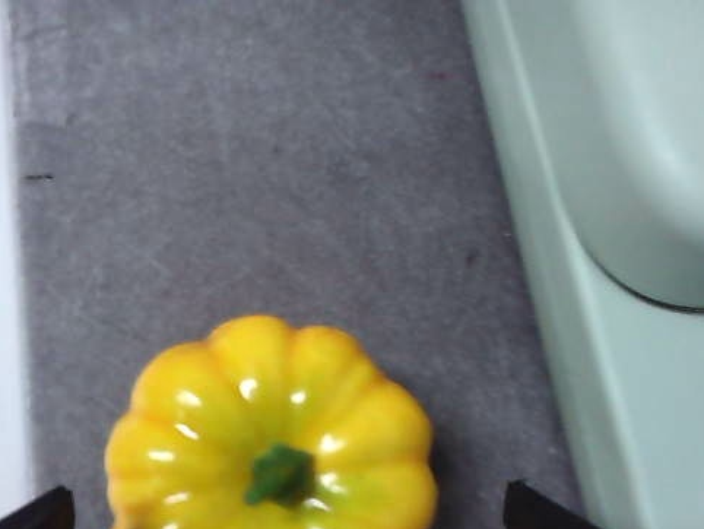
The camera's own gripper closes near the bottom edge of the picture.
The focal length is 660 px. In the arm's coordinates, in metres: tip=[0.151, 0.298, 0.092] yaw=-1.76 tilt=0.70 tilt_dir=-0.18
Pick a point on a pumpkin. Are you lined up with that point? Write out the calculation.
Pumpkin: at (270, 481)
Going straight down, the gripper lands at: (293, 512)
Gap right in the picture ≈ -0.005 m
Gap up in the picture ≈ 0.006 m
Picture right, in the arm's axes = (cos(yaw), sin(yaw)) = (cos(-1.76), sin(-1.76)) = (-0.188, -0.982)
Picture up, in the arm's axes = (-sin(yaw), cos(yaw)) = (0.982, -0.188)
Move = gap right × picture right + gap up × picture up = -0.005 × (-0.188, -0.982) + 0.006 × (0.982, -0.188) = (0.007, 0.004) m
Goal = tip + move = (0.151, 0.298) + (0.007, 0.004) = (0.158, 0.302) m
Distance to move = √(0.007² + 0.004²) = 0.008 m
Lined up (within 0.02 m)? 0.008 < 0.02, so yes
